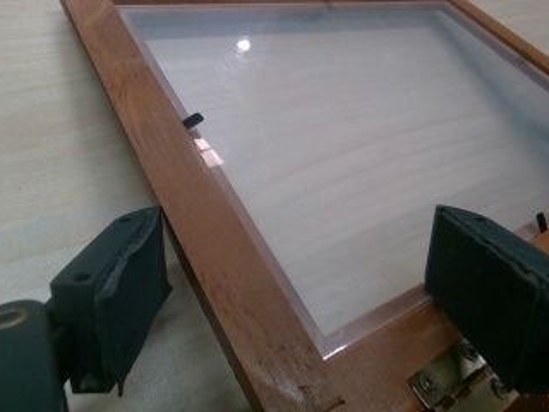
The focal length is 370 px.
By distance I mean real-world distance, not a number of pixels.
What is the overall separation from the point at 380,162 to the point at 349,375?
129 mm

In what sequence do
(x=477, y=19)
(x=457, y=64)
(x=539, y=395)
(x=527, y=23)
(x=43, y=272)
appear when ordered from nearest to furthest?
(x=539, y=395), (x=43, y=272), (x=457, y=64), (x=477, y=19), (x=527, y=23)

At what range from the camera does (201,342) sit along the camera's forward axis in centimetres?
11.6

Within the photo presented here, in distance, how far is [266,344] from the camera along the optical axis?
7.2cm

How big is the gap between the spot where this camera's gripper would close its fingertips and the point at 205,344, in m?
0.05

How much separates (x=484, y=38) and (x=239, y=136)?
23.3cm

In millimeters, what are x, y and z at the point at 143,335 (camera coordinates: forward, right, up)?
(77, -28, -28)

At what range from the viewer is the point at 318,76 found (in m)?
0.20

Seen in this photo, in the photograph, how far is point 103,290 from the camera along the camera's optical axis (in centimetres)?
6.2

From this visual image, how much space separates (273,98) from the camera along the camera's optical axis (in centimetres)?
17.9

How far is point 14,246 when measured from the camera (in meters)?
0.11

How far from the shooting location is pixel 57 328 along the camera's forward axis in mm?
60

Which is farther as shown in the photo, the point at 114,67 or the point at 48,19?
the point at 48,19

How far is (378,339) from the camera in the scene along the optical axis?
0.08 metres

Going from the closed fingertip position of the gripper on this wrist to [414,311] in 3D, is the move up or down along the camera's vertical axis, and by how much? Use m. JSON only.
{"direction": "down", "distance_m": 0.018}

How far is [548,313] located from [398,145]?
5.58 inches

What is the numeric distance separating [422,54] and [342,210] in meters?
0.15

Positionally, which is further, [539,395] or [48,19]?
[48,19]

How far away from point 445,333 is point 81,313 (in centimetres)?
7.6

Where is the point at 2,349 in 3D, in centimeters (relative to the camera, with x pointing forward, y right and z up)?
(5.1, -3.9, -2.1)

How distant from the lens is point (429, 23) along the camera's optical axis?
10.76 inches

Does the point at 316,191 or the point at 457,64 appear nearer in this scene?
the point at 316,191

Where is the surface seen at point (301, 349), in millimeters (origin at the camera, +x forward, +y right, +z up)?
(73, 5, -28)

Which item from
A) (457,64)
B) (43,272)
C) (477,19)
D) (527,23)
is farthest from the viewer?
(527,23)

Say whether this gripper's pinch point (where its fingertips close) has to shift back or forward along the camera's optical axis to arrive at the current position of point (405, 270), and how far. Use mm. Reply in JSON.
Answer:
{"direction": "forward", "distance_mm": 44}

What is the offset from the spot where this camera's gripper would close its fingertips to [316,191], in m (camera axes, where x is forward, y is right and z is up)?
(0.049, 0.013, 0.013)

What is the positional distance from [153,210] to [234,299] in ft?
0.10
